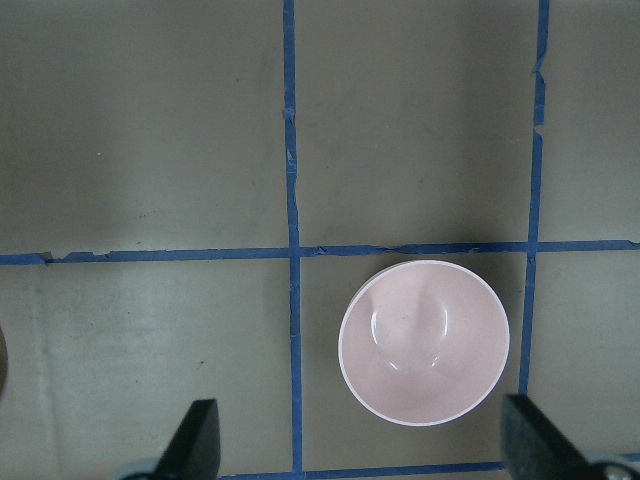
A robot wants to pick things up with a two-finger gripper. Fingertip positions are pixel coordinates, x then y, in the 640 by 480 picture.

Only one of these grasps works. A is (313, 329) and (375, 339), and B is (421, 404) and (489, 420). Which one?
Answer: A

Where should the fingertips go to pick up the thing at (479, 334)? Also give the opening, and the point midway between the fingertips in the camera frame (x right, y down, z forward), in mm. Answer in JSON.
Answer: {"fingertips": [[444, 337], [514, 353]], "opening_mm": 70, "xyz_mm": [144, 101, 432]}

